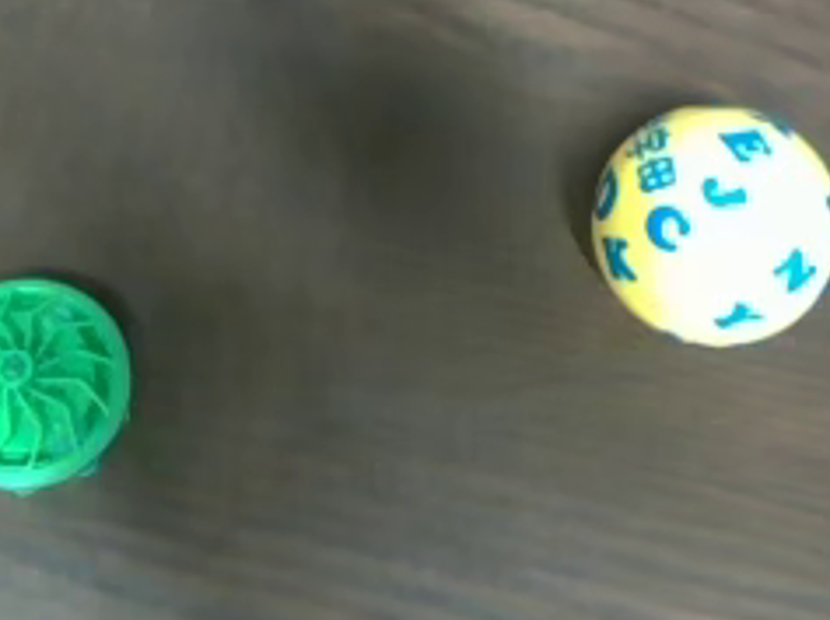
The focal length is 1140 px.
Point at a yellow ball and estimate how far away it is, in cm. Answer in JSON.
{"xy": [712, 197], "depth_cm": 28.4}
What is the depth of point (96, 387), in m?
0.28
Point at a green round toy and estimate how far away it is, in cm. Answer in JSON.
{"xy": [19, 390], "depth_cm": 27.6}
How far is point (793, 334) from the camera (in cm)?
34.3
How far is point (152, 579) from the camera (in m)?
0.29
